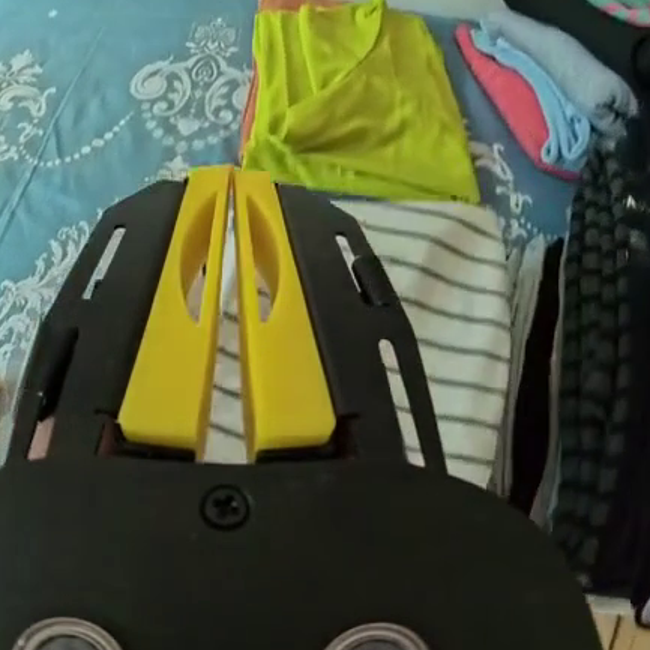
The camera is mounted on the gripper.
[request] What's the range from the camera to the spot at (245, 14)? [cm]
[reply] 65.9 cm
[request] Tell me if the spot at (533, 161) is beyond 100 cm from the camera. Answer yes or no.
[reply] no
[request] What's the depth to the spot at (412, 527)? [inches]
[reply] 2.3 in
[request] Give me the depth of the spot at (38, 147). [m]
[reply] 0.499 m
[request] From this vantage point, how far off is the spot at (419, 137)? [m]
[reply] 0.561 m
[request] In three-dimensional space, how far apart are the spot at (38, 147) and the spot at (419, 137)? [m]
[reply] 0.581 m
